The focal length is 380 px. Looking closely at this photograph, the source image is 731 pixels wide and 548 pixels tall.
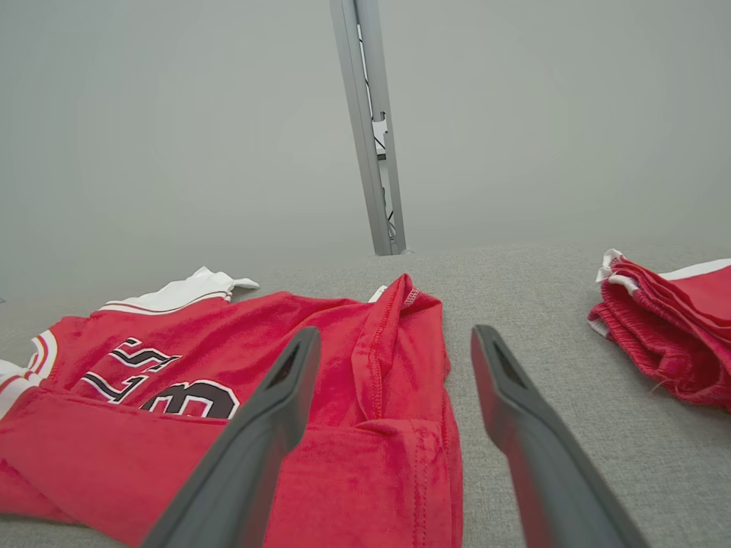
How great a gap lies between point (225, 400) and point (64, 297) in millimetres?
431

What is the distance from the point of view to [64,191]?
2.678 ft

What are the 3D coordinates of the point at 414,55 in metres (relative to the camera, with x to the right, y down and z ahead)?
(0.079, -0.357, 0.635)

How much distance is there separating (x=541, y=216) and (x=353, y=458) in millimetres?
665

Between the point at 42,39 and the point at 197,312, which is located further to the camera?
the point at 42,39

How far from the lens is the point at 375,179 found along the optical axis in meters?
0.730

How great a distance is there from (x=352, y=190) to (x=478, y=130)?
25.2cm

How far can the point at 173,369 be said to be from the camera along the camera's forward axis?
291 mm

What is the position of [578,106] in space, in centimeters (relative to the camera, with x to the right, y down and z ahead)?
(35.7, -28.4, 62.7)

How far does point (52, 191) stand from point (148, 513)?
0.884 metres

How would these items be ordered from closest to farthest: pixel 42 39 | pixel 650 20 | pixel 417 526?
pixel 417 526
pixel 650 20
pixel 42 39

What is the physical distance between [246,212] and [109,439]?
615mm

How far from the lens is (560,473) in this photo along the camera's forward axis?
0.196ft

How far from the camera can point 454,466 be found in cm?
18.8

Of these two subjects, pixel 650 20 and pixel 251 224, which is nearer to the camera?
pixel 650 20

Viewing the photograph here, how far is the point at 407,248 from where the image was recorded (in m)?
0.790

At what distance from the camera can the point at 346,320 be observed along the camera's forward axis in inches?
12.15

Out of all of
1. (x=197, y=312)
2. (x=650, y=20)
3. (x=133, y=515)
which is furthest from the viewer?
(x=650, y=20)

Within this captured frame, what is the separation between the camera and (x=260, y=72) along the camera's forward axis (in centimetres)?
67.2

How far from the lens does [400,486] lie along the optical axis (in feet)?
0.560

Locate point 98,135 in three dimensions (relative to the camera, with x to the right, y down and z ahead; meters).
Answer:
(-0.510, -0.263, 0.754)

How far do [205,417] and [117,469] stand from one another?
1.98 inches

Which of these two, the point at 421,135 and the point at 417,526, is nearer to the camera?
the point at 417,526
